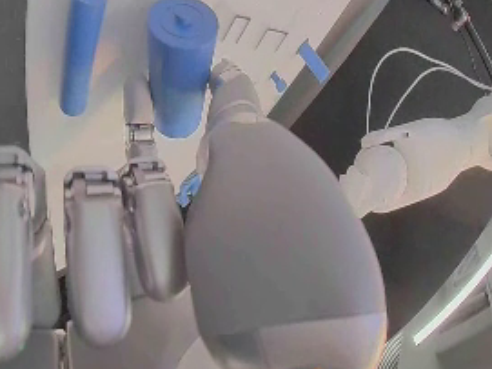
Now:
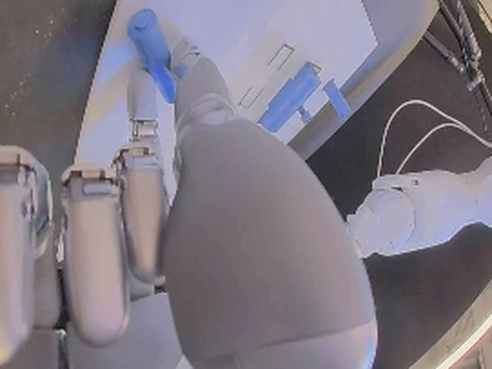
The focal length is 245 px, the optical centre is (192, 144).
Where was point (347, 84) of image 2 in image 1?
[324, 43]
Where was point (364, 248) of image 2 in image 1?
[358, 208]
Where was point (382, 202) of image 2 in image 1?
[372, 160]
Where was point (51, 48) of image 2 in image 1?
out of view
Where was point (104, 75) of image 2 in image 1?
[35, 92]
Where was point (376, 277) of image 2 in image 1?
[376, 237]
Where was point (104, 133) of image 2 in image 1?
[54, 148]
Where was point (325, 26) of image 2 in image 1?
out of view
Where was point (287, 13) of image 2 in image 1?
out of view
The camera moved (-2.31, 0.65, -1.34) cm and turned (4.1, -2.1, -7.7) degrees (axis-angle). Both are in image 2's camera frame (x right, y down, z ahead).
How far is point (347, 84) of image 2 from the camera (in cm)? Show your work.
In image 1: (324, 43)
Lens distortion: too large to triangulate
Estimated depth ≈ 36.9 cm
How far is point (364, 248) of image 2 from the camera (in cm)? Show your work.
In image 1: (358, 208)
Lens distortion: too large to triangulate
Estimated depth ≈ 32.0 cm
